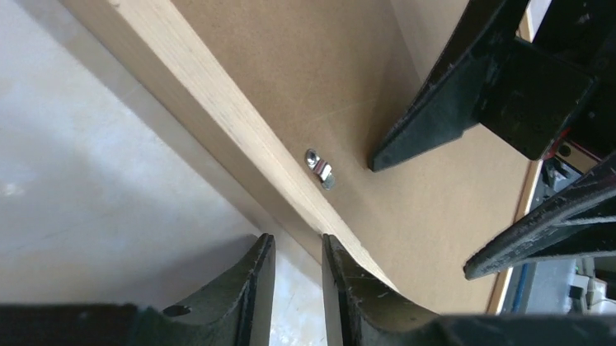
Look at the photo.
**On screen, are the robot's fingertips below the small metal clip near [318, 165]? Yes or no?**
Yes.

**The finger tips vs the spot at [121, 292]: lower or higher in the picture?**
Higher.

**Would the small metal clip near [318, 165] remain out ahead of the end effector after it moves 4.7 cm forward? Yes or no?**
No.

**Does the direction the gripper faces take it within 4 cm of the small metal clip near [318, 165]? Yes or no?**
Yes.

